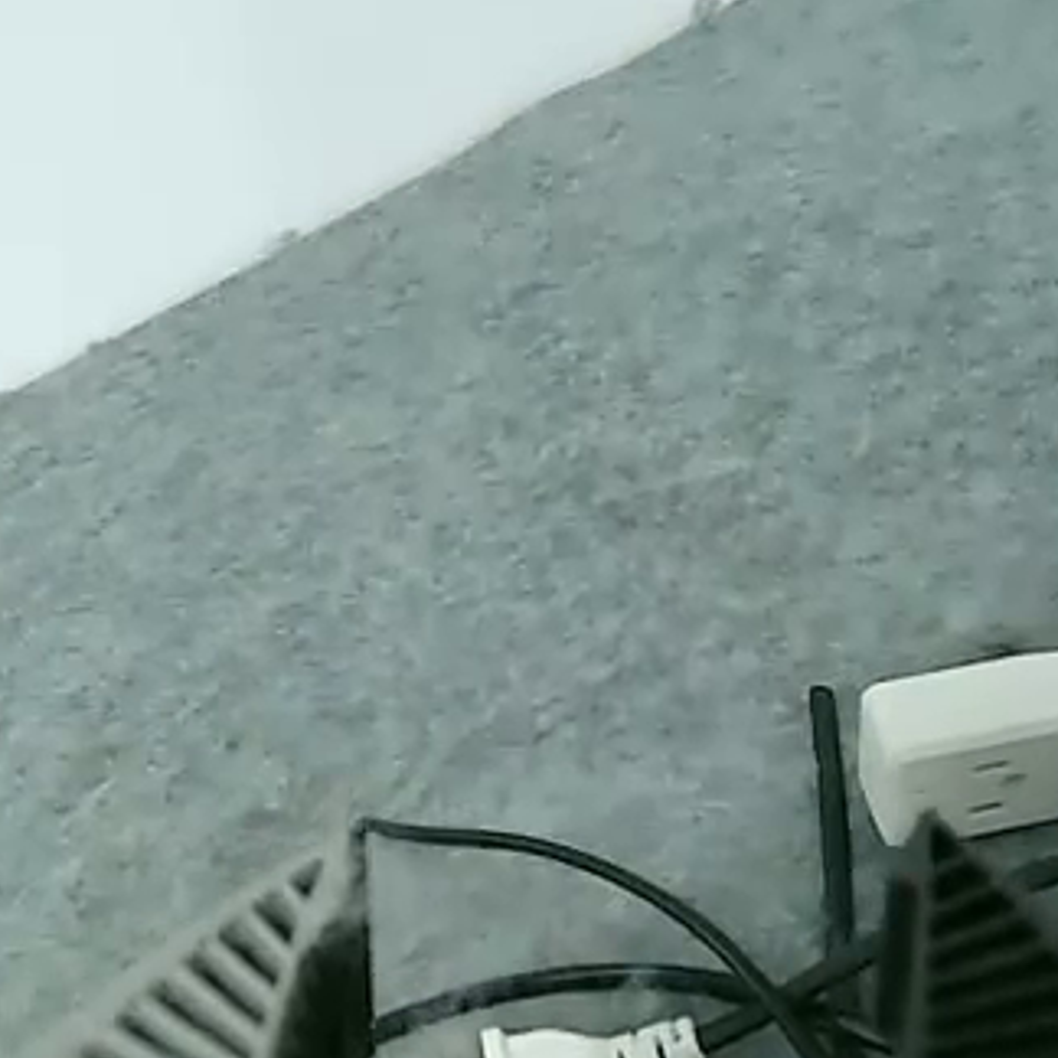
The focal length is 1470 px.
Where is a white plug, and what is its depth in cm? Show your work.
Pixel: (1030, 739)
Edge pixels: (995, 660), (1026, 823)
Span in pixels = sqrt((1026 - 995)^2 + (823 - 660)^2) = 166 px
Real span: about 2.9 cm
Distance from the camera = focal length * real span / span in pixels = 1470 * 2.9 / 166 = 25.7 cm
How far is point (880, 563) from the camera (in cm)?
29.3
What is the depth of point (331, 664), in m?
0.311
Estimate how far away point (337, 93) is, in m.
0.434
